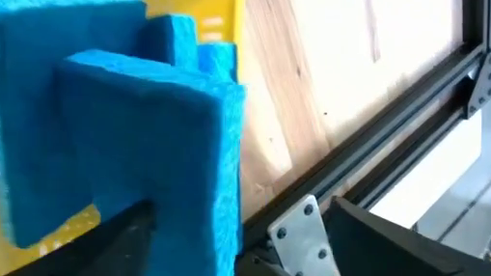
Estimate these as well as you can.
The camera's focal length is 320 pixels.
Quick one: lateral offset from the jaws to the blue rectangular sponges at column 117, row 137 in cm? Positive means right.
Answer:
-4.3
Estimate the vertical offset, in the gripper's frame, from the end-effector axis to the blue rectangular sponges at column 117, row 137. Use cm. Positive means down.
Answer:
-2.7
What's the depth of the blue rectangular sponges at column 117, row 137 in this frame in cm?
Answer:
10.3
